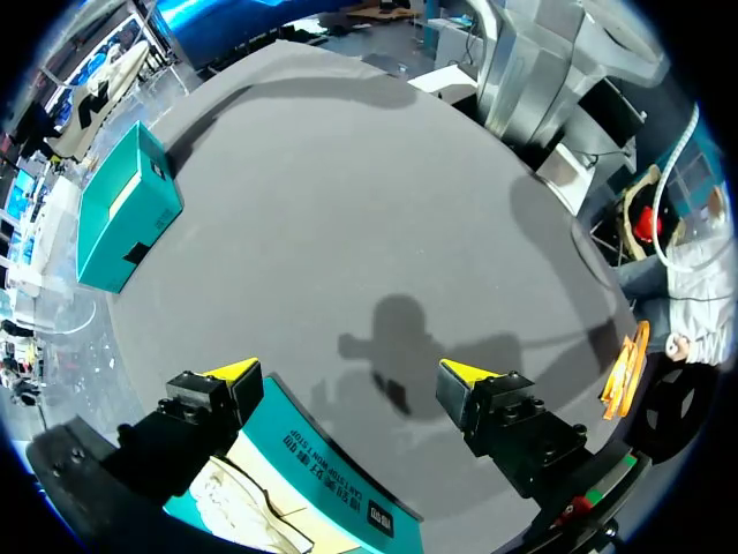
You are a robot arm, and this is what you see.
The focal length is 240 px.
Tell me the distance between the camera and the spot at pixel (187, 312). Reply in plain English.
Approximately 0.359m.
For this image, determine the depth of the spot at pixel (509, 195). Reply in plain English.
Somewhere near 0.372m.
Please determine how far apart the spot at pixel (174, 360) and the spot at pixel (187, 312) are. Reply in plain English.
roughly 0.101m
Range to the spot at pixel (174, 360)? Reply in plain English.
I'd estimate 0.338m.
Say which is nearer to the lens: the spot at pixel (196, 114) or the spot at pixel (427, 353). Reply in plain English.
The closer one is the spot at pixel (427, 353).
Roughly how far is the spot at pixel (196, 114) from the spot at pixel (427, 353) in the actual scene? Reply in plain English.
My estimate is 0.890m.
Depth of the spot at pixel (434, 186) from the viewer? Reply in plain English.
Depth: 0.383m.
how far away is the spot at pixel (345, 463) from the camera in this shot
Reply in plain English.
0.281m.
